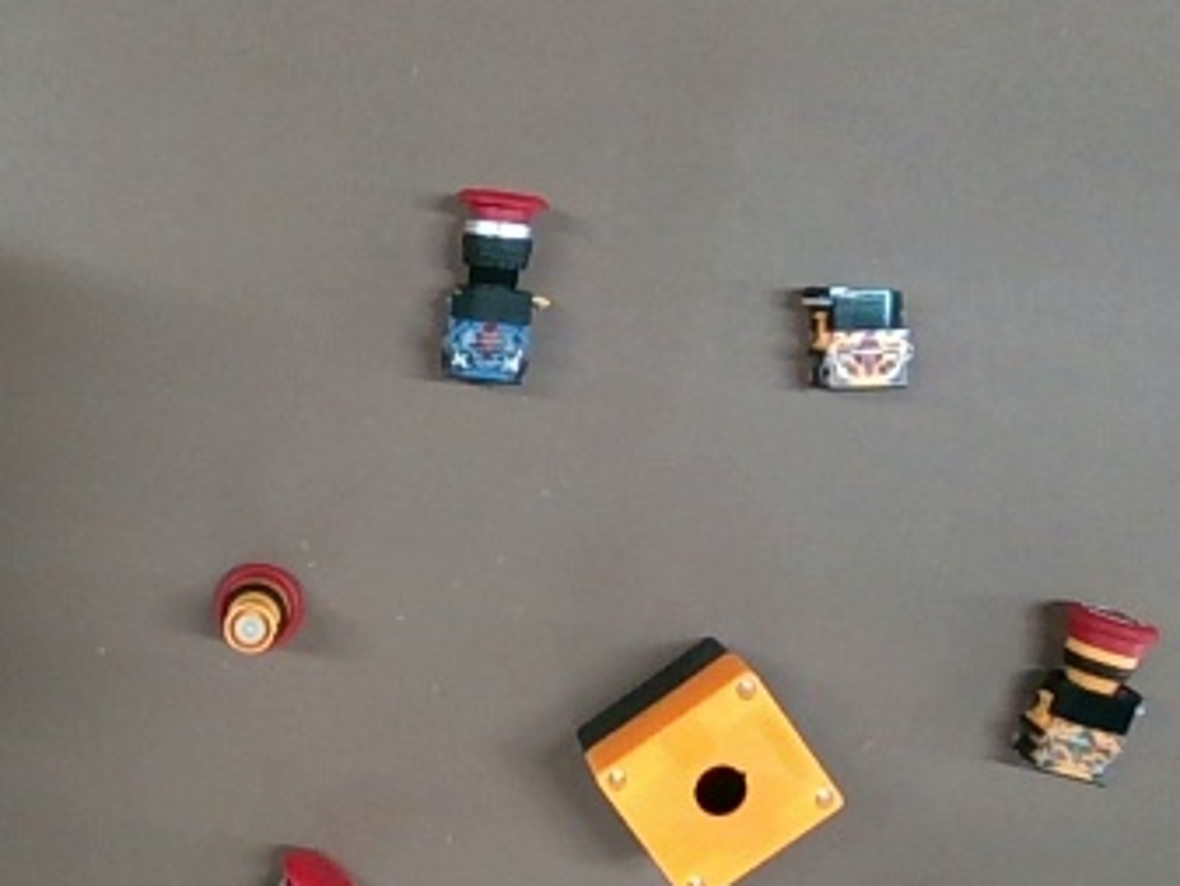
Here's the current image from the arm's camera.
the orange box seen at (x=695, y=754) width estimate (m): 0.077
distance camera to the orange box seen at (x=695, y=754) (m): 0.554
